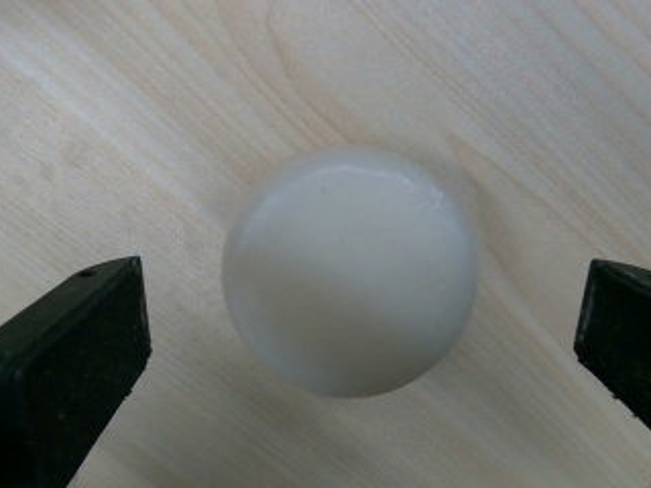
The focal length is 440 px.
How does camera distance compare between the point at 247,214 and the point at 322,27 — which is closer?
the point at 247,214

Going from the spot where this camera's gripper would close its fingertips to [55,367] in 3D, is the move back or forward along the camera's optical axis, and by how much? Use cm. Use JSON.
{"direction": "back", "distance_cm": 5.0}

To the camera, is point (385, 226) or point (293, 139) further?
point (293, 139)

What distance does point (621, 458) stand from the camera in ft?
0.54

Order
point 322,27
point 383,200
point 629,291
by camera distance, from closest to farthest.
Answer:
point 629,291 → point 383,200 → point 322,27

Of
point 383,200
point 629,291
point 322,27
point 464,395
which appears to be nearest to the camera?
point 629,291

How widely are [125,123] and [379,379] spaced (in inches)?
4.15

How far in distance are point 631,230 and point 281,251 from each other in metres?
0.12

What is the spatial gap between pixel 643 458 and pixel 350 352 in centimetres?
13.5

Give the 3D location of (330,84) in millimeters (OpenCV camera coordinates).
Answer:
(2, -48, 132)

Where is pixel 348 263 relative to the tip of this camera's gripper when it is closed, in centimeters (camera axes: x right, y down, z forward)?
(-0.2, -0.4, -0.6)

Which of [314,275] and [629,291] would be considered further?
[314,275]

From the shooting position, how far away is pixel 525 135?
0.445ft

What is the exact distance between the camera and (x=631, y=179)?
0.14 meters

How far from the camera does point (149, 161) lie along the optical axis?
0.14 m

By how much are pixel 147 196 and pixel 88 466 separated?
0.10m

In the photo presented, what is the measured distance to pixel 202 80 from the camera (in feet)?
0.43

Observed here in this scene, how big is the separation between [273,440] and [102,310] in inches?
4.14

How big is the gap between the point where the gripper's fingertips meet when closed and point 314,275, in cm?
1.2

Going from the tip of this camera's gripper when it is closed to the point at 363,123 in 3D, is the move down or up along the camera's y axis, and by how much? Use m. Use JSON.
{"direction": "up", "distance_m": 0.045}

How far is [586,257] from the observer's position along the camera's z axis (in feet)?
0.48

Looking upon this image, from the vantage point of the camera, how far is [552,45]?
5.12 inches

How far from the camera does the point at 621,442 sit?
0.531 ft

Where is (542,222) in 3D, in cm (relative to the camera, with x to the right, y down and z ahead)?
(7.0, -0.7, 14.2)

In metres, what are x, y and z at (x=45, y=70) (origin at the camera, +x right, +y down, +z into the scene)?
(-0.083, -0.052, 0.130)

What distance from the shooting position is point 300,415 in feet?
0.52

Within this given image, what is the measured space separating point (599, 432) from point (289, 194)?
0.481ft
